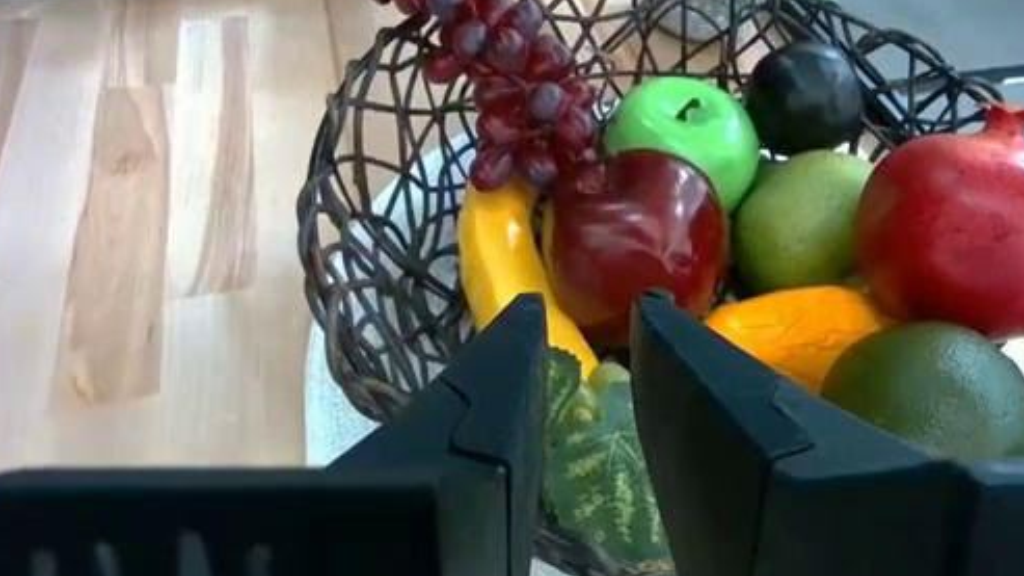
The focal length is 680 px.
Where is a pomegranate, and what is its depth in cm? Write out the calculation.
Position in the image: (979, 215)
Edge pixels: (932, 135), (1022, 332)
Apparent size = sqrt((1022 - 932)^2 + (332 - 135)^2) = 217 px
Real size: about 7.8 cm
Depth = focal length * real size / apparent size = 680 * 7.8 / 217 = 24.4 cm
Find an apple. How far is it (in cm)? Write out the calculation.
Position in the image: (678, 115)
Edge pixels: (623, 100), (755, 165)
Apparent size = sqrt((755 - 623)^2 + (165 - 100)^2) = 147 px
Real size: about 7.0 cm
Depth = focal length * real size / apparent size = 680 * 7.0 / 147 = 32.4 cm
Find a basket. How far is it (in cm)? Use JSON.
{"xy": [414, 184], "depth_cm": 32.0}
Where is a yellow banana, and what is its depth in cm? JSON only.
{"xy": [503, 271], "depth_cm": 28.6}
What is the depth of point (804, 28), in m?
0.36
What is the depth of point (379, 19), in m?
0.49
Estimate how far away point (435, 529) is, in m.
0.04
